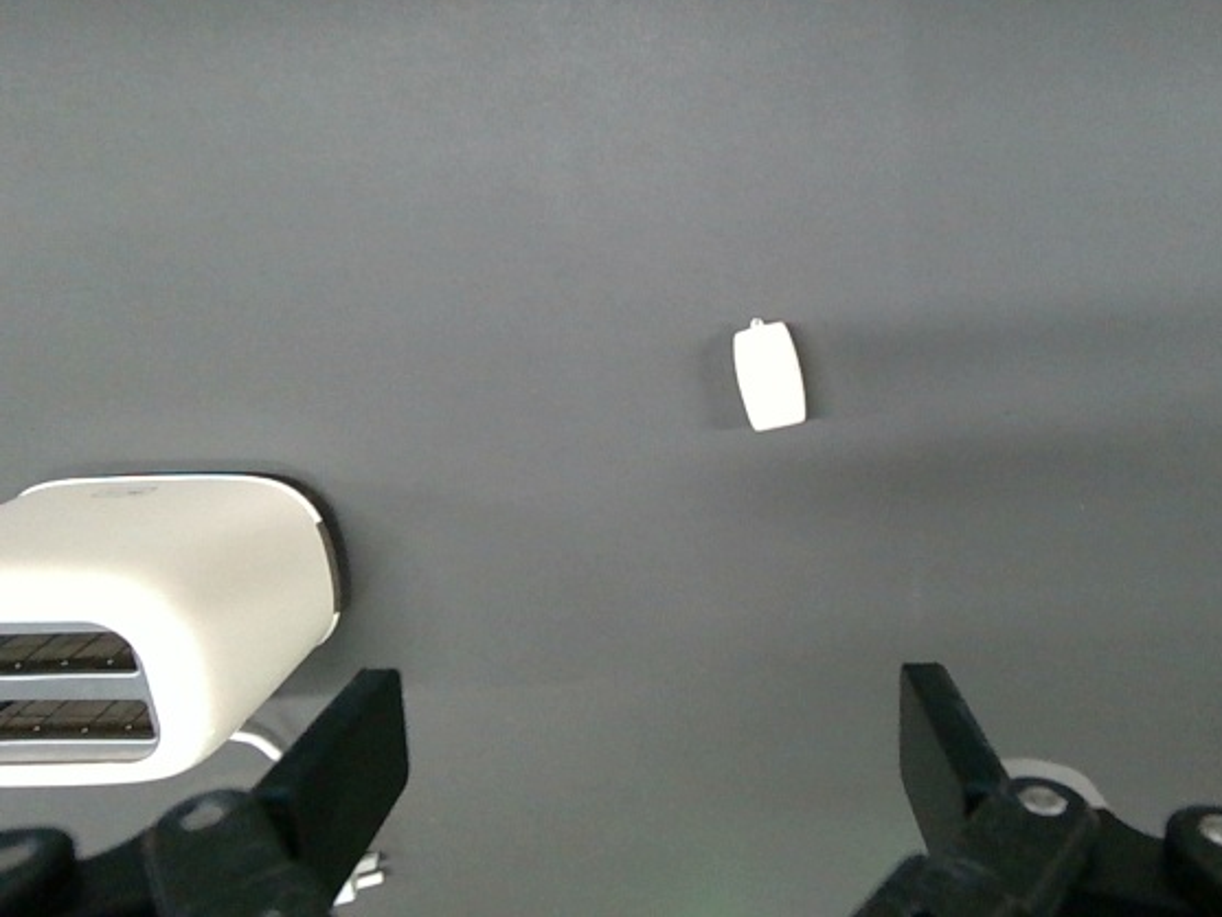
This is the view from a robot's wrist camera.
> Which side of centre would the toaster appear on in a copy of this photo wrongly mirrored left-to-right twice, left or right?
left
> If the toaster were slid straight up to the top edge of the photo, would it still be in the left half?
yes
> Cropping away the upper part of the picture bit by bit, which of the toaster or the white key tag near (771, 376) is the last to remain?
the toaster
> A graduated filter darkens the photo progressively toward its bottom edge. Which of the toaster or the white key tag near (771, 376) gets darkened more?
the toaster
